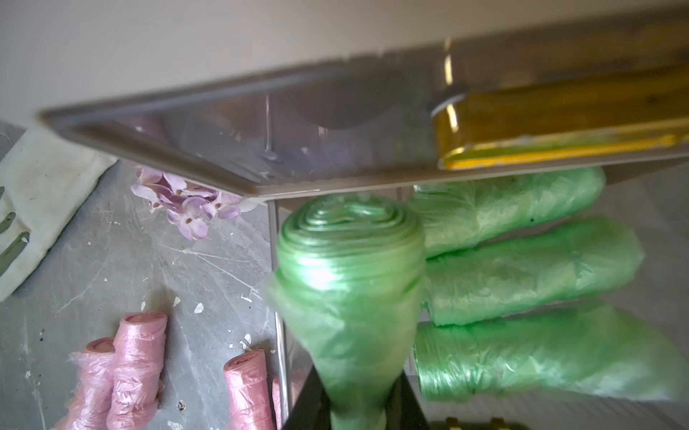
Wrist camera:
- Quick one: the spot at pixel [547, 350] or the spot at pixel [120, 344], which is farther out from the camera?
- the spot at pixel [120, 344]
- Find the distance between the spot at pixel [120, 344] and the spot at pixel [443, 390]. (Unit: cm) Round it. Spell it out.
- thirty-one centimetres
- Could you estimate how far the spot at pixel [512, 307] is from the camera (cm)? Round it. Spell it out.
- twelve centimetres
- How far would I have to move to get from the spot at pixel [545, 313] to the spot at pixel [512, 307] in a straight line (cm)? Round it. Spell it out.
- two centimetres
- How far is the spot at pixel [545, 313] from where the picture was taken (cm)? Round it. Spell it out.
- thirteen centimetres
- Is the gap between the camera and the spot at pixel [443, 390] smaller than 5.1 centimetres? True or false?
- false
